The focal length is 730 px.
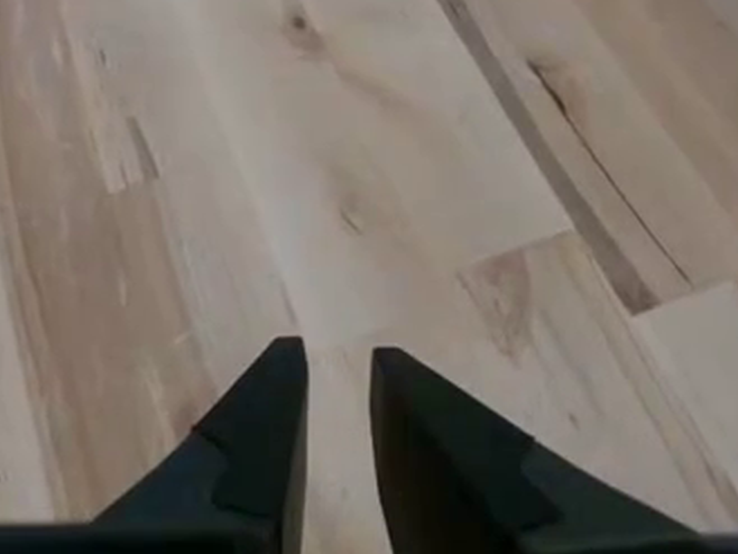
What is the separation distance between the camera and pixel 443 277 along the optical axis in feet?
0.734

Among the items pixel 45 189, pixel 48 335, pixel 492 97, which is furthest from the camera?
pixel 492 97

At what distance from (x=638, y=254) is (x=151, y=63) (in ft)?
0.578

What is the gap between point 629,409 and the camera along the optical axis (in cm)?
21.0

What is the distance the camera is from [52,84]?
0.250 m

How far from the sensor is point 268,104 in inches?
9.77

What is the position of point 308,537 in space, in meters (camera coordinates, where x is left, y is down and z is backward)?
(0.016, 0.068, -0.192)

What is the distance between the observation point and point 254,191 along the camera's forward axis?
9.20 inches

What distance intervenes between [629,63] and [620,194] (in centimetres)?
5.3

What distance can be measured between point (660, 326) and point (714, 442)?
34mm

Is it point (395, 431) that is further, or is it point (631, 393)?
point (631, 393)

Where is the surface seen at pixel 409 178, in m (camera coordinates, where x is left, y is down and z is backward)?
(-0.012, -0.032, -0.238)

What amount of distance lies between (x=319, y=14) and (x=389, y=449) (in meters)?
0.210

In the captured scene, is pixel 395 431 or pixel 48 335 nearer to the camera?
pixel 395 431

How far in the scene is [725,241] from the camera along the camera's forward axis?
23.2 centimetres

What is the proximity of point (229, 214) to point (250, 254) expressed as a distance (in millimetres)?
16

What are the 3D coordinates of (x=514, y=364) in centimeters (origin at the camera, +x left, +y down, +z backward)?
(-4.0, 2.5, -21.3)

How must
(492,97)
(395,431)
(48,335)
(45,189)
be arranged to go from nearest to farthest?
(395,431)
(48,335)
(45,189)
(492,97)

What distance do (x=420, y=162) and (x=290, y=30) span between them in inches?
2.89

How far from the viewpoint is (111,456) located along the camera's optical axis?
19.8cm

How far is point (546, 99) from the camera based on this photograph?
0.252m

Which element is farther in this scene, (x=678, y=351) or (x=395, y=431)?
(x=678, y=351)

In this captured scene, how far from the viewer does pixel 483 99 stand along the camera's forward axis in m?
0.251
